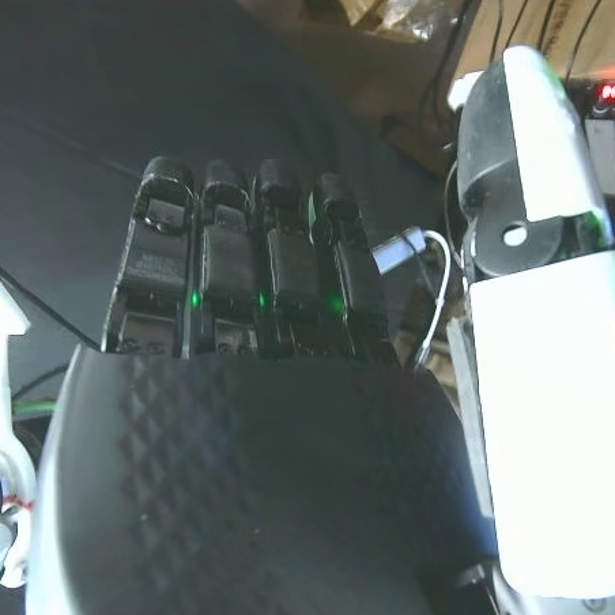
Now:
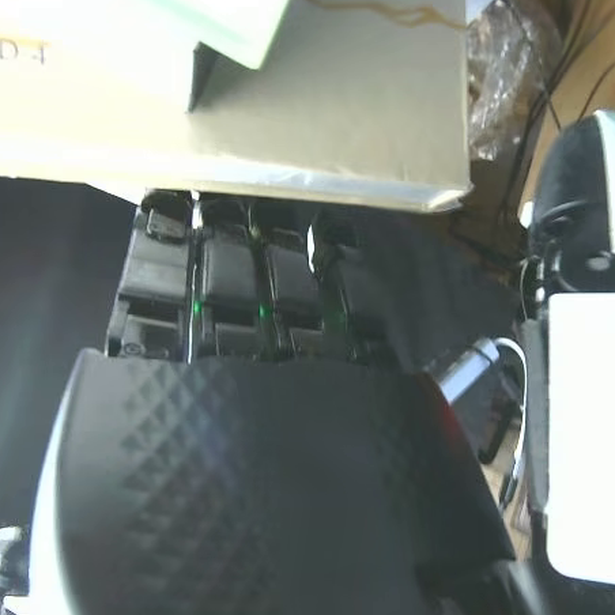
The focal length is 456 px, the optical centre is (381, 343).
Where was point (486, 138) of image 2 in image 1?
[422, 9]
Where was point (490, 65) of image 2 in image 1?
out of view
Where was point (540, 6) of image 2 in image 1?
out of view
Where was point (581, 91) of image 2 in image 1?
out of view
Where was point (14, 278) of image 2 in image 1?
out of view
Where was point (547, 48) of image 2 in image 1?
out of view
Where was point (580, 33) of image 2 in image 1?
out of view
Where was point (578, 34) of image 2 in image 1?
out of view
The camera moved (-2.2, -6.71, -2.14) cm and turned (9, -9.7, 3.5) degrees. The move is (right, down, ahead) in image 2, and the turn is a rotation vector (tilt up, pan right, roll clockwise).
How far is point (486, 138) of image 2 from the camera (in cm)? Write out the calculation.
Same point in image 1: (422, 9)
Lens distortion: too large to triangulate
Depth: about 87.0 cm
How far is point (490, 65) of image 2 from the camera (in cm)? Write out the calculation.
Same point in image 1: out of view, so can't triangulate
Depth: about 77.2 cm
